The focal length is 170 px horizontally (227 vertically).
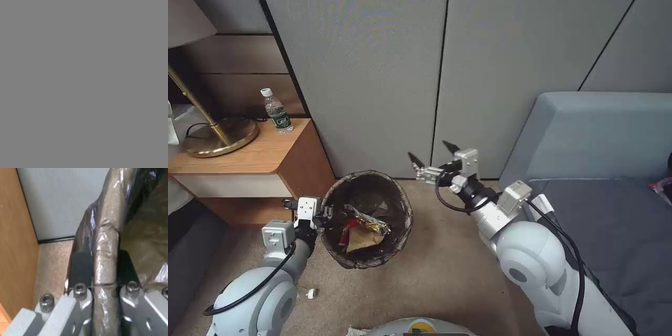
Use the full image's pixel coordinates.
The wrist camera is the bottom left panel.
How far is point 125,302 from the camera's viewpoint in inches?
3.82

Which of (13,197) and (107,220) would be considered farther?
(13,197)

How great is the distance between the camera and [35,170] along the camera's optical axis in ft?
1.803

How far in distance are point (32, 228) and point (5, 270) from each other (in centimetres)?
26.0

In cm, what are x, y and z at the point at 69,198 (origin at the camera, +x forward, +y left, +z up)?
(61.8, 5.4, 14.7)

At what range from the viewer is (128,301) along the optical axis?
0.097 m

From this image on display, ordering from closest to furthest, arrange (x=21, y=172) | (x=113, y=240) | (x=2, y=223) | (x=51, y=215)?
1. (x=113, y=240)
2. (x=2, y=223)
3. (x=21, y=172)
4. (x=51, y=215)

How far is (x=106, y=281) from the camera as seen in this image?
10.2 cm

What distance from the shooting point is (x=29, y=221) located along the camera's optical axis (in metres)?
0.649

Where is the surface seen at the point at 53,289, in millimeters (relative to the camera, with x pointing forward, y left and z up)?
(633, 112, -104)

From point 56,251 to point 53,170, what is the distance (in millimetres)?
262

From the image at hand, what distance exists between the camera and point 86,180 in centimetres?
56.8

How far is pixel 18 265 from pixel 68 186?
0.258 m

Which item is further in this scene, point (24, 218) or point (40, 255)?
point (40, 255)

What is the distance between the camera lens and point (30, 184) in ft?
1.900

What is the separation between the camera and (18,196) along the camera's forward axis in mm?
549

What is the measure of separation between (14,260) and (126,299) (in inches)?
18.01
